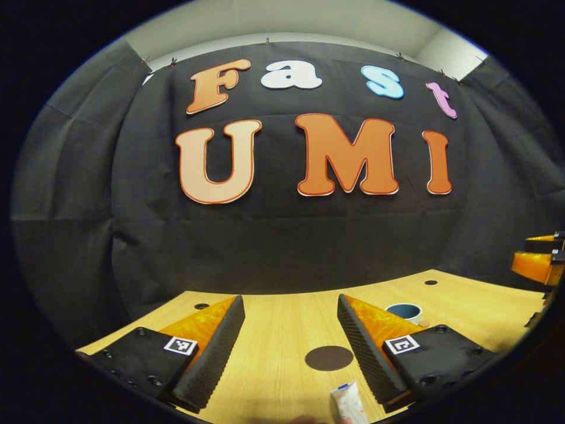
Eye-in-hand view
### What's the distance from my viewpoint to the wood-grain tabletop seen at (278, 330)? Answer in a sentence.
The z-distance from the camera to the wood-grain tabletop seen at (278, 330) is 35.5 centimetres.

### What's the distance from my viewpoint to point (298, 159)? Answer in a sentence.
The z-distance from the camera to point (298, 159) is 66.2 centimetres.

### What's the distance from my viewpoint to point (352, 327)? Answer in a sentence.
The z-distance from the camera to point (352, 327) is 9.0 centimetres.

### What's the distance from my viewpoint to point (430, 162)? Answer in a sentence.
The z-distance from the camera to point (430, 162) is 65.5 centimetres.

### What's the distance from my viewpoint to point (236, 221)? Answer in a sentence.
The z-distance from the camera to point (236, 221) is 66.6 centimetres.

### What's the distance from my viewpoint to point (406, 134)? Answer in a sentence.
The z-distance from the camera to point (406, 134) is 64.7 centimetres.

